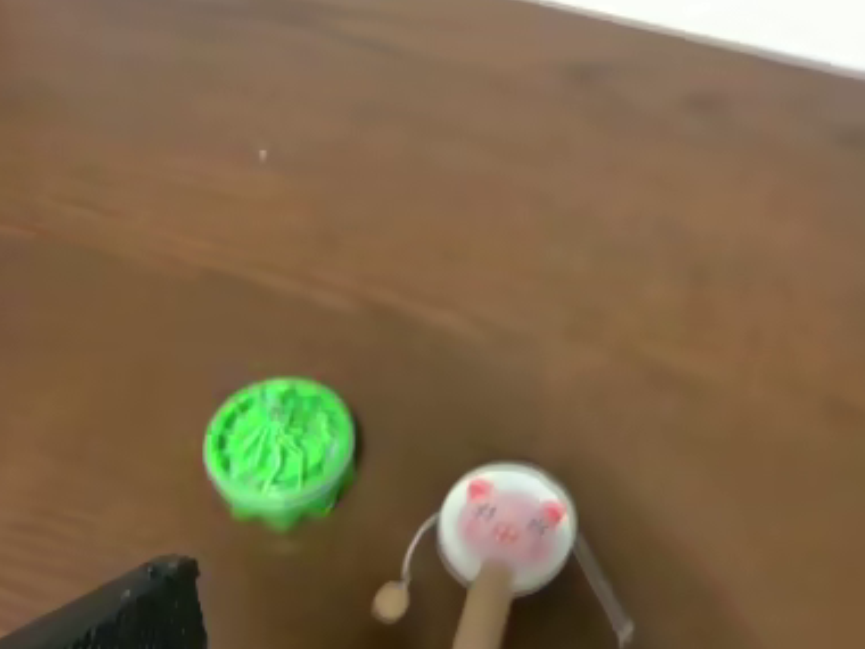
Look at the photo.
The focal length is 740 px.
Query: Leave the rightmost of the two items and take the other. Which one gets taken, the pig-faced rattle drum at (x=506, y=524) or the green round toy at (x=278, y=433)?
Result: the green round toy
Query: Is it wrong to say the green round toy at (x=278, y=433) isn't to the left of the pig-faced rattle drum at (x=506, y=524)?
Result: yes
